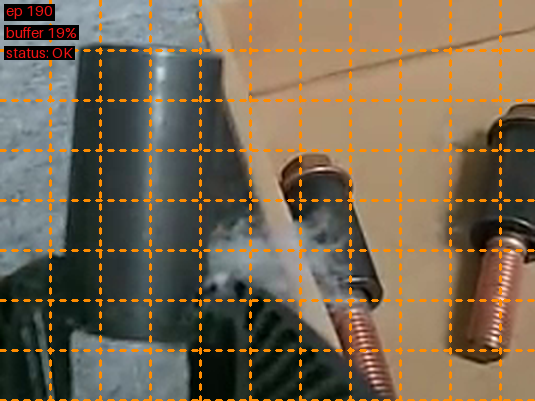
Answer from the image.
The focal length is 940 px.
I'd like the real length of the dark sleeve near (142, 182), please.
3.9 cm
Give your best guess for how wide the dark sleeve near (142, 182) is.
2.0 cm
